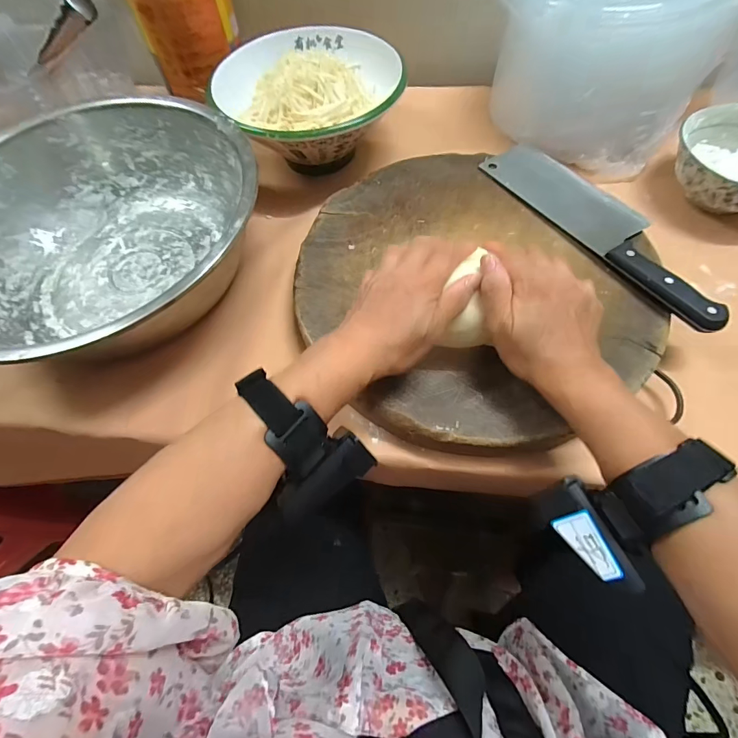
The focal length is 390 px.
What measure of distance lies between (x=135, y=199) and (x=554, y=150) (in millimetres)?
549

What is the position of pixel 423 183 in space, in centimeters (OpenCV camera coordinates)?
(6.5, -21.8, 45.6)

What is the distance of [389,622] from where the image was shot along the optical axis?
1.237 ft

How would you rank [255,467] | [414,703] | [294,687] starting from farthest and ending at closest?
[294,687]
[414,703]
[255,467]

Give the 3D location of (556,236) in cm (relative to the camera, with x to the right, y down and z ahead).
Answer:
(19.5, -13.7, 40.1)

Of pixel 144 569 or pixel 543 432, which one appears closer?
pixel 144 569

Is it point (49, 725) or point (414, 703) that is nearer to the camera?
point (49, 725)

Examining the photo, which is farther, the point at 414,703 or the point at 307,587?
the point at 307,587

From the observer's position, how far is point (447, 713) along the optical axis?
0.854 ft

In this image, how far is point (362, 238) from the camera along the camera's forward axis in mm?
420

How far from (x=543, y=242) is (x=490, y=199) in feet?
0.270

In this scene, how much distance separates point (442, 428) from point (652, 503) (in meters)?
0.144

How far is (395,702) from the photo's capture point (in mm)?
265

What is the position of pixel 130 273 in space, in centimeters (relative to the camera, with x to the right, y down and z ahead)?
(-28.7, -11.5, 46.4)

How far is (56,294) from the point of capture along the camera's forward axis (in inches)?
18.07

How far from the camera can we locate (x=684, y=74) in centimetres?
43.2

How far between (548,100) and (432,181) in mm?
172

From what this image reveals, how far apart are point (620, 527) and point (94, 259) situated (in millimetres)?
596

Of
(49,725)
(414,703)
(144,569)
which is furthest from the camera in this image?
(414,703)

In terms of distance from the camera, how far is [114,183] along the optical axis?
0.504 metres

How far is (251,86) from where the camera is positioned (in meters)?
0.488

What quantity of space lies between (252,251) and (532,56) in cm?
40.1

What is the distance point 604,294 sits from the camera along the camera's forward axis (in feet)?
1.205
